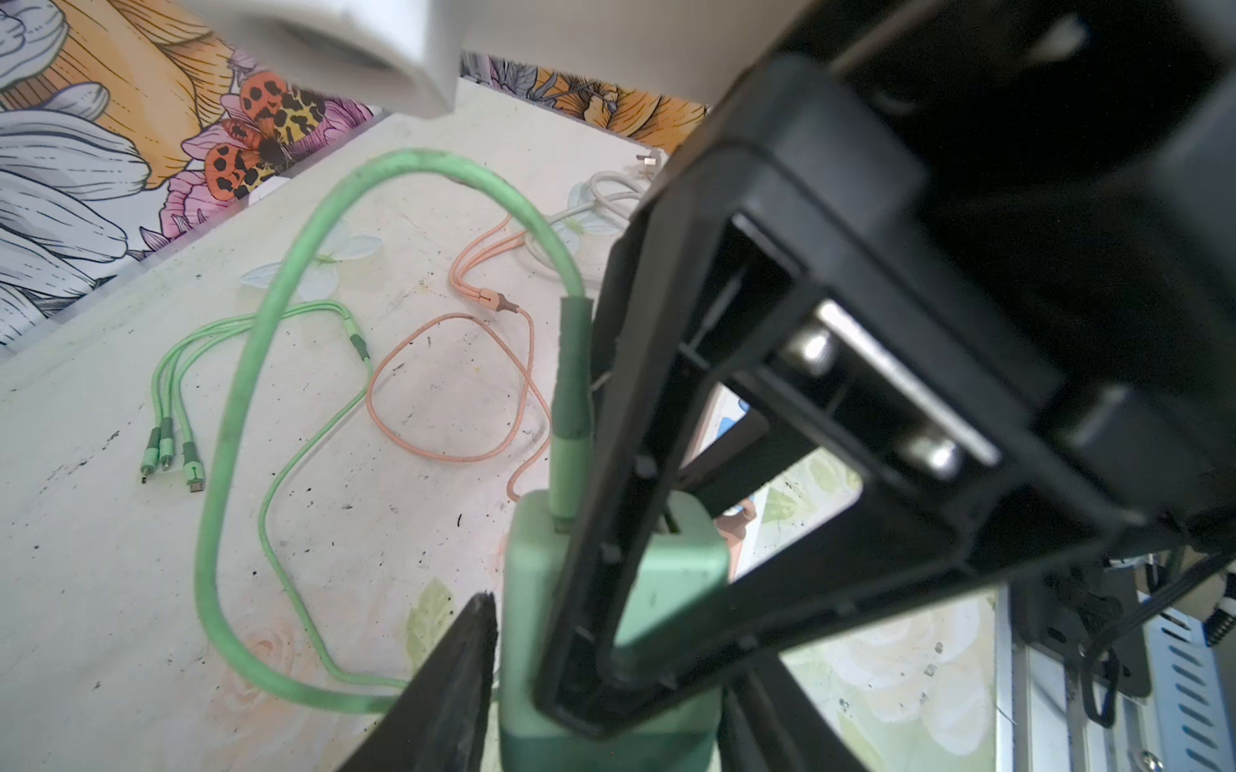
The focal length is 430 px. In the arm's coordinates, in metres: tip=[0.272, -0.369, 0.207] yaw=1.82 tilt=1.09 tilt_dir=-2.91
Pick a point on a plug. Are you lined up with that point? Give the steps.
Plug: pixel (528, 587)
Where the gripper would land if it went straight down: (599, 622)
Offset right in the picture ≈ -0.012 m
Offset up in the picture ≈ 0.001 m
Picture right, in the arm's axes = (cos(yaw), sin(yaw)) = (cos(1.82), sin(1.82)) = (-0.247, 0.969)
Picture up, in the arm's axes = (-sin(yaw), cos(yaw)) = (-0.969, -0.247)
Move = offset right * picture right + offset up * picture up = -0.012 * (-0.247, 0.969) + 0.001 * (-0.969, -0.247) = (0.002, -0.012) m
Target = tip + move = (0.272, -0.369) + (0.002, -0.012) = (0.274, -0.381) m
Distance to move = sqrt(0.002^2 + (-0.012)^2) = 0.012 m
Lined up (within 0.02 m)? 0.012 < 0.02, so yes
